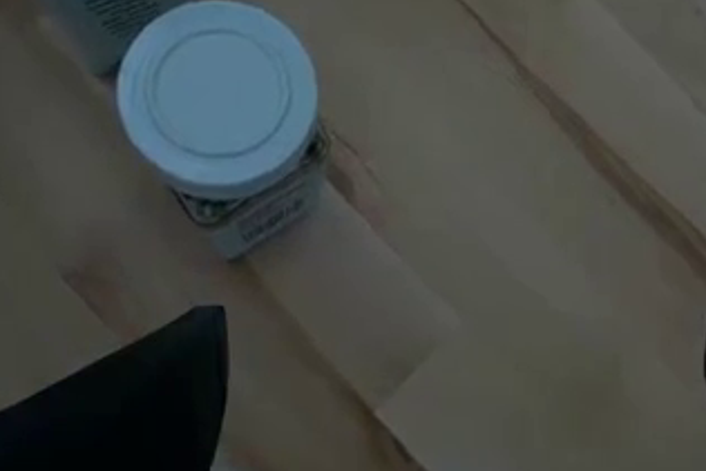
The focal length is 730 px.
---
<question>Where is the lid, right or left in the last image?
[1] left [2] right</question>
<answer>1</answer>
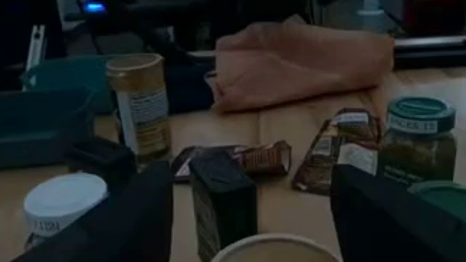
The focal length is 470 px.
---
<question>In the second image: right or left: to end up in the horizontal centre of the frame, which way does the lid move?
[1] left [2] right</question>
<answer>1</answer>
